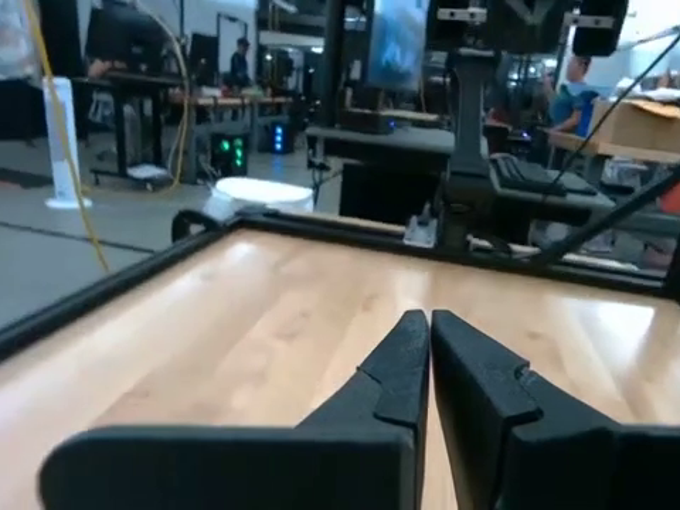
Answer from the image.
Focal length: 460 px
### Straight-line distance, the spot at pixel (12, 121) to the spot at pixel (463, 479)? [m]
6.59

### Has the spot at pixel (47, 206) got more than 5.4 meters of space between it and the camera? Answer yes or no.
no

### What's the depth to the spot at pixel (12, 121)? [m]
5.40

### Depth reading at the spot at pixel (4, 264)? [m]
2.75

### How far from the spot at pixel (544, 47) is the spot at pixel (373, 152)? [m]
0.78

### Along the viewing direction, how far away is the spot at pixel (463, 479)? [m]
0.08

